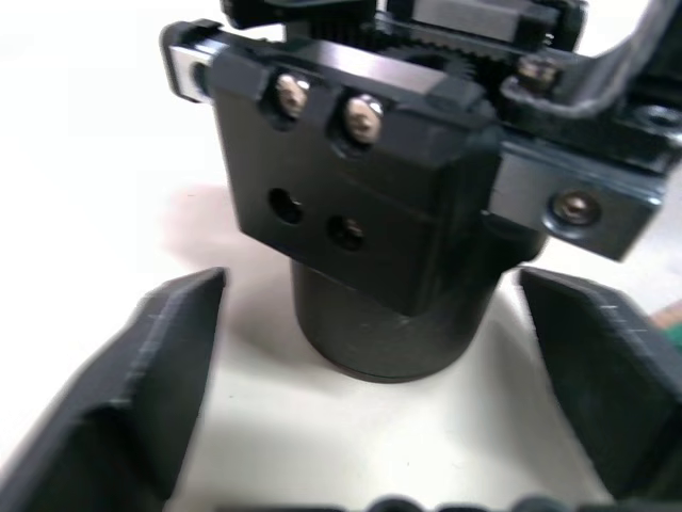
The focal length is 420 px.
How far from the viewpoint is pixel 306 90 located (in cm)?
5.2

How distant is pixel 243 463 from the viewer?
8.0 centimetres

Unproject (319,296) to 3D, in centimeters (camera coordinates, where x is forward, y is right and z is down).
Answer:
(8.2, -0.4, 0.8)

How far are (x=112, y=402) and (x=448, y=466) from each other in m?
0.06

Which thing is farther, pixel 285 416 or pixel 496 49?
pixel 285 416

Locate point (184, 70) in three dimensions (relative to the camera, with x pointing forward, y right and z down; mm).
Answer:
(68, -25, -30)

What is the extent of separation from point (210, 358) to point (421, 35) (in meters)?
0.07

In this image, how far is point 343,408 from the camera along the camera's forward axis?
0.09 metres

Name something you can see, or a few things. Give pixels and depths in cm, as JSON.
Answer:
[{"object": "chunky black block", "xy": [362, 203], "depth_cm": 5.3}]

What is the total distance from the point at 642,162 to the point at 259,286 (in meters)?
0.08

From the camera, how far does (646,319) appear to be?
6.7cm

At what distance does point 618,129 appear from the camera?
50 millimetres

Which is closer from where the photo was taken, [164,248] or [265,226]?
[265,226]

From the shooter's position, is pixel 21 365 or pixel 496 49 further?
pixel 21 365

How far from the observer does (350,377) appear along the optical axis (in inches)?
3.70

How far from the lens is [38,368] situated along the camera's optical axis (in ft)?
0.30

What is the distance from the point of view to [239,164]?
0.06m

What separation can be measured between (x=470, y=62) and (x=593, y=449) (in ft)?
0.22
